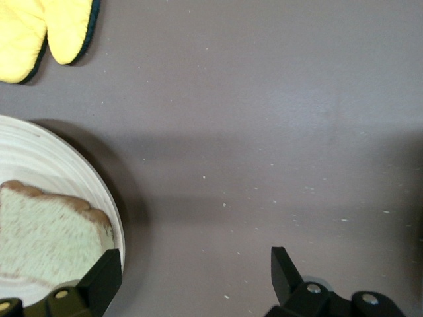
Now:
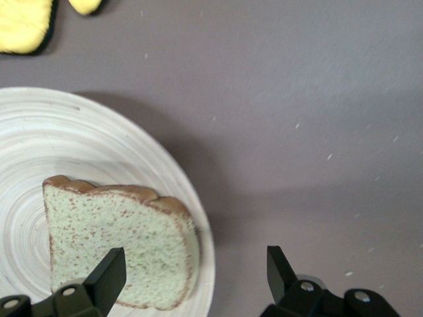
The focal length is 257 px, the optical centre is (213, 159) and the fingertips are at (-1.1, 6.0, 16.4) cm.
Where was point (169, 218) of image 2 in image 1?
[93, 225]
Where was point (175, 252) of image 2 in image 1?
[94, 250]
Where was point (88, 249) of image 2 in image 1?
[28, 241]
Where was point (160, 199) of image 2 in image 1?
[90, 210]
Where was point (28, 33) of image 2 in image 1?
[16, 70]
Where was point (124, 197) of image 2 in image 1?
[64, 205]
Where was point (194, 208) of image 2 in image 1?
[113, 220]
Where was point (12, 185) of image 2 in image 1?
out of view
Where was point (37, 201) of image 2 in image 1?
out of view
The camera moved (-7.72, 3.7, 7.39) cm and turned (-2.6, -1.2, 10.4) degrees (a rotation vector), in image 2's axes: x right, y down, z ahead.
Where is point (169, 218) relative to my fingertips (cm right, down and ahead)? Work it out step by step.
Same point in image 1: (93, 225)
Lens distortion: small
With the camera's turn undone = (93, 225) rotated by (2.6, 1.2, -10.4) degrees = (113, 232)
Disparity in x = 113 − 169 = -56 px
Pixels from centre = 113 − 213 = -100 px
Depth = (focal length × move right − pixels from centre × move ahead) / disparity = (257 × (-7.72) − (-100) × 7.39) / (-56) = (-1984.04 − (-739)) / (-56) = -1245.04 / (-56) = 22.2 cm
Right of the camera = (x − centre x) × depth / focal length = (169 − 213) × 22.2 / 257 = -3.8 cm
Down from the camera = (y − centre y) × depth / focal length = (218 − 159) × 22.2 / 257 = 5.1 cm
Offset = (right, down, depth) − fingertips = (-3.8, 5.1, 22.2) − (-1.1, 6.0, 16.4) = (-2.7, -0.9, 5.8) cm
Between the fingers? no
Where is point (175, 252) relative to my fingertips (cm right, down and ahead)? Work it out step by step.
Same point in image 1: (94, 250)
Lens distortion: small
With the camera's turn undone = (94, 250) rotated by (2.6, 1.2, -10.4) degrees = (119, 255)
Disparity in x = 119 − 175 = -56 px
Pixels from centre = 119 − 213 = -94 px
Depth = (focal length × move right − pixels from centre × move ahead) / disparity = (257 × (-7.72) − (-94) × 7.39) / (-56) = (-1984.04 − (-694.66)) / (-56) = -1289.38 / (-56) = 23.0 cm
Right of the camera = (x − centre x) × depth / focal length = (175 − 213) × 23.0 / 257 = -3.4 cm
Down from the camera = (y − centre y) × depth / focal length = (252 − 159) × 23.0 / 257 = 8.3 cm
Offset = (right, down, depth) − fingertips = (-3.4, 8.3, 23.0) − (-1.1, 6.0, 16.4) = (-2.3, 2.3, 6.6) cm
Between the fingers? no
